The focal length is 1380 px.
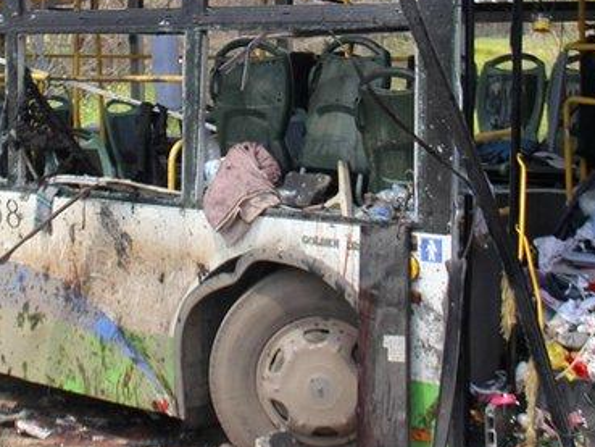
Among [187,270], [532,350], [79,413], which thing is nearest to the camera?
[532,350]

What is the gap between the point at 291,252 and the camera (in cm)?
585

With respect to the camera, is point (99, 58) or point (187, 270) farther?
point (99, 58)

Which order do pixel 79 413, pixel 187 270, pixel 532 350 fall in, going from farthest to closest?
pixel 79 413 → pixel 187 270 → pixel 532 350

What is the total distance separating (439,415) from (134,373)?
1.75 m

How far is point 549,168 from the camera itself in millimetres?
7173

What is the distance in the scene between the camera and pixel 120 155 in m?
7.29

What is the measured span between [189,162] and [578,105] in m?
1.94

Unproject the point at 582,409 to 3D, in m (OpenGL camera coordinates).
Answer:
(1.09, -0.71, -5.40)

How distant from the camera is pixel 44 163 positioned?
277 inches

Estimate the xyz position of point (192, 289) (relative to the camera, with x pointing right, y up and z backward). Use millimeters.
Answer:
(-469, -296, -6184)

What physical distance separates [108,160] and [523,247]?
7.99ft

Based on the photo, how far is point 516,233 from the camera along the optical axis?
5.76 meters

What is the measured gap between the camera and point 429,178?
18.0 feet

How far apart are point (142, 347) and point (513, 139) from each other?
1955 millimetres

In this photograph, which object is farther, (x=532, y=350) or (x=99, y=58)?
(x=99, y=58)

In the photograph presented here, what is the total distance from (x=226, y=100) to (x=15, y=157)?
1.29 metres

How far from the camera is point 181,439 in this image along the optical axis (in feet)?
22.9

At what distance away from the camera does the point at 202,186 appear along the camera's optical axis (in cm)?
622

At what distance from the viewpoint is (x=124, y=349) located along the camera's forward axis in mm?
6584

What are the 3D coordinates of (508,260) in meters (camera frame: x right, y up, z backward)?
(0.79, -0.14, -5.27)

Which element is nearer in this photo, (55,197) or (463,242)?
(463,242)

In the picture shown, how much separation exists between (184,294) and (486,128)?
2420 millimetres
